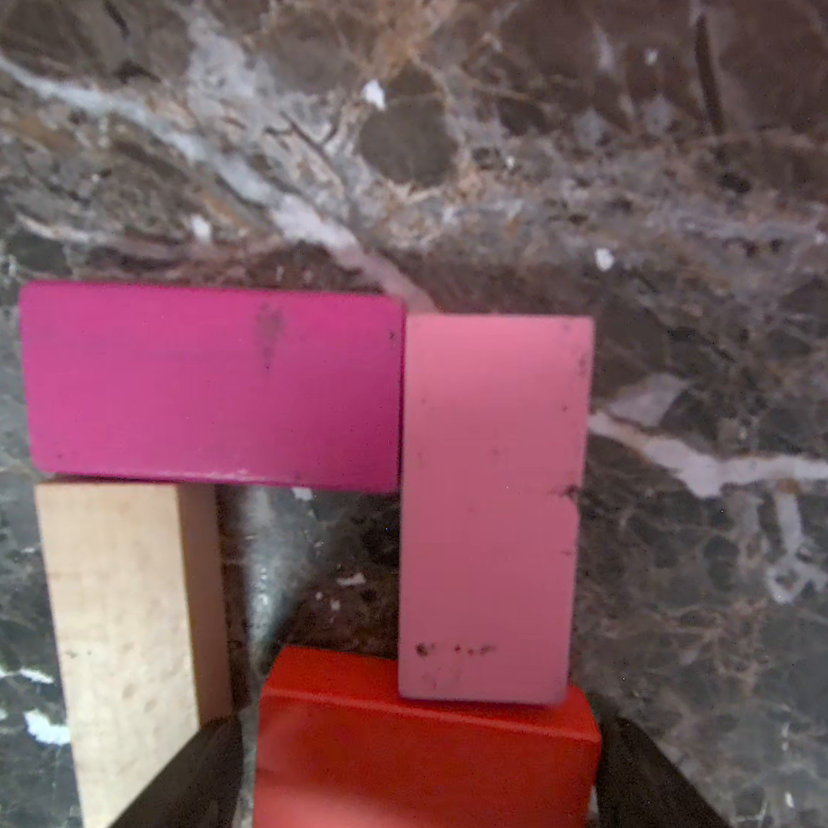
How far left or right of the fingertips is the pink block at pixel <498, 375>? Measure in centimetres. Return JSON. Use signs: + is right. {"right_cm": 1.2}
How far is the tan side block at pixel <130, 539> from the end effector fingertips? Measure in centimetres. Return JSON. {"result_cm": 6.1}
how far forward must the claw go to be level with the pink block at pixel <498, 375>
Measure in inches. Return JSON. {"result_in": 0.5}
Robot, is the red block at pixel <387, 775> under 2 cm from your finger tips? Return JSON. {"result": true}
